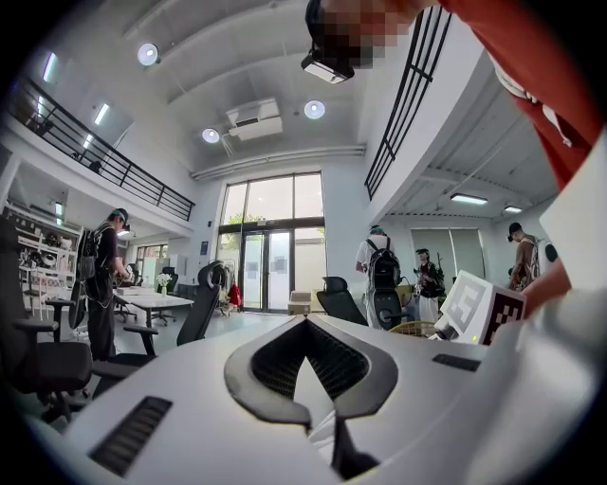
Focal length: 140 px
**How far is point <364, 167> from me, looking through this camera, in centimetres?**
Around 394.7 centimetres.

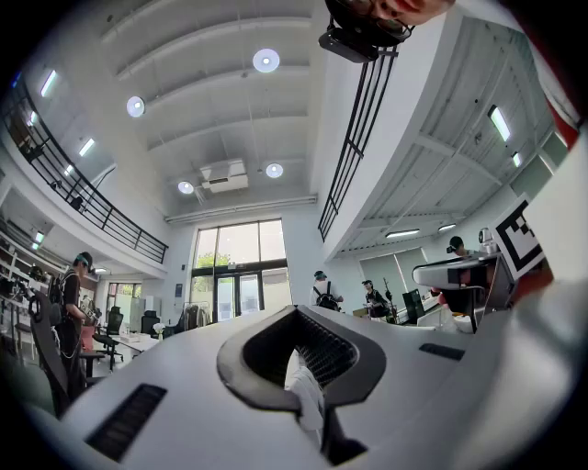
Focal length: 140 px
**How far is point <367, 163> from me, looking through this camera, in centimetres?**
Around 182.4 centimetres.

